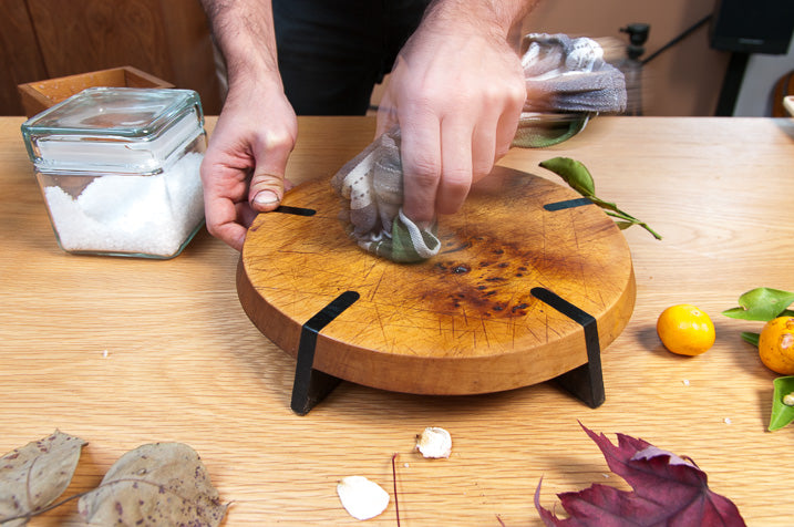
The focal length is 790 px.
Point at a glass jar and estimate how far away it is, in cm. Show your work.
Location: (122, 169)
Opposite edges: (42, 112), (199, 227)
Size in pixels = √((199 - 42)² + (227 - 112)²) = 195 px
Actual size ≈ 14.3 cm
Depth = focal length × actual size / size in pixels = 790 × 14.3 / 195 = 57.9 cm
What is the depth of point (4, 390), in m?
0.482
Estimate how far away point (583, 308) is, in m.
0.471
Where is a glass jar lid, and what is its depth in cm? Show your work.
Location: (113, 130)
Opposite edges: (24, 141), (202, 116)
Size in pixels = √((202 - 24)² + (141 - 116)²) = 180 px
Actual size ≈ 12.9 cm
Depth = focal length × actual size / size in pixels = 790 × 12.9 / 180 = 56.6 cm
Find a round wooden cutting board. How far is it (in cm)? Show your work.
Location: (446, 290)
Opposite edges: (240, 293), (632, 283)
Size in pixels = √((632 - 240)² + (293 - 283)²) = 392 px
Actual size ≈ 24.4 cm
Depth = focal length × actual size / size in pixels = 790 × 24.4 / 392 = 49.2 cm
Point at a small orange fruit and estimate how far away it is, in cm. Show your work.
Location: (686, 330)
Opposite edges: (659, 318), (713, 342)
Size in pixels = √((713 - 659)² + (342 - 318)²) = 59 px
Actual size ≈ 3.8 cm
Depth = focal length × actual size / size in pixels = 790 × 3.8 / 59 = 50.9 cm
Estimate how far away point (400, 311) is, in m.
0.468
